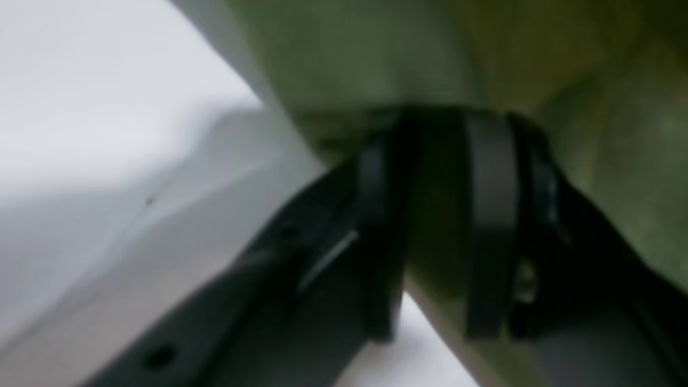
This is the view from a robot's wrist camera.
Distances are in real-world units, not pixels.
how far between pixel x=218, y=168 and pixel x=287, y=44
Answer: The actual distance between pixel x=218, y=168 and pixel x=287, y=44 is close to 2.7 cm.
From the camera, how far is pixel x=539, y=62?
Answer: From the lens, pixel x=539, y=62 is about 11.3 cm away.
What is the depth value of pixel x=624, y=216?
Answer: Relative to the camera, pixel x=624, y=216 sits at a depth of 12.6 cm.
